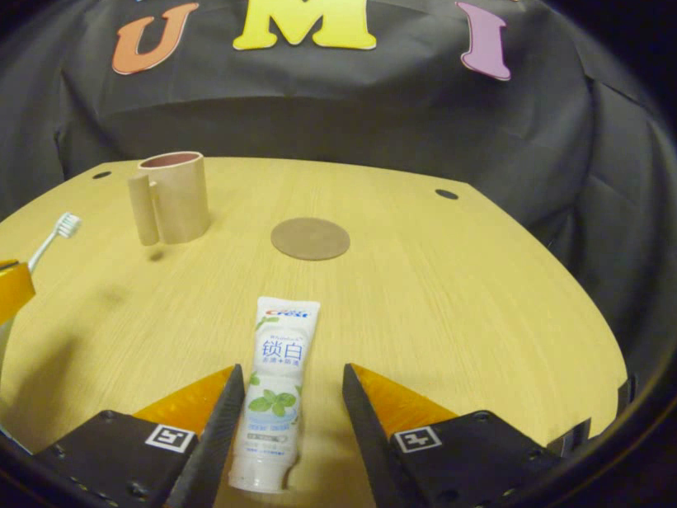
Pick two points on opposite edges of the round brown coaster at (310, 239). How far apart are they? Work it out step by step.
Physical size ≈ 9.7 cm
Edge pixels: (270, 239), (350, 239)
Size in the image = 350 − 270 = 80 px
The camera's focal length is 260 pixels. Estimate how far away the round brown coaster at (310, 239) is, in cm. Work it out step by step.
Depth = focal length × physical size / size in the image = 260 × 9.7 / 80 = 31.5 cm
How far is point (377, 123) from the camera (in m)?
0.550
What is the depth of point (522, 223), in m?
0.574
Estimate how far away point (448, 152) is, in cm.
55.2
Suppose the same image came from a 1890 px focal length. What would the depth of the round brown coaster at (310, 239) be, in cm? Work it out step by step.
Depth = focal length × physical size / size in the image = 1890 × 9.7 / 80 = 229.2 cm
